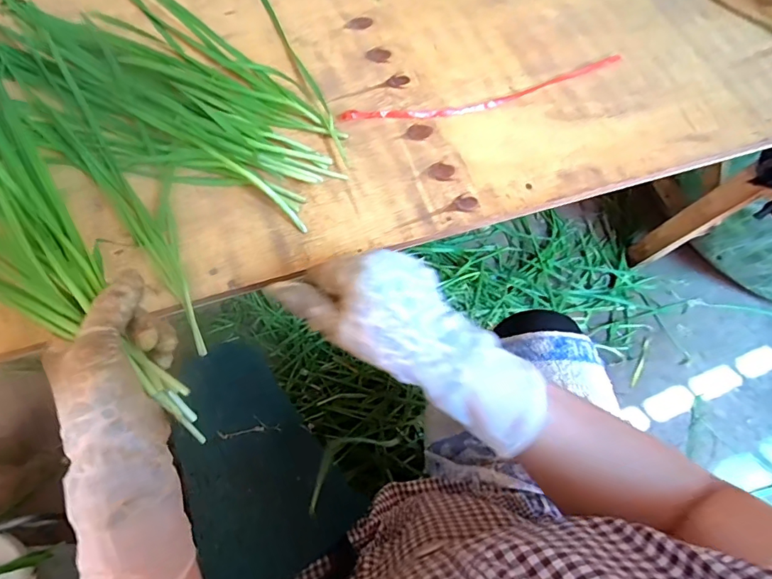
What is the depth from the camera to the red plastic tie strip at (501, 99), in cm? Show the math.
Edge pixels: (338, 119), (620, 60)
Real size parallel to the image plane ≈ 30.1 cm
Size in pixels = √((620 − 338)² + (119 − 60)²) = 288 px
Focal length ≈ 460 px
Distance = focal length × real size / size in pixels = 460 × 30.1 / 288 = 48.1 cm
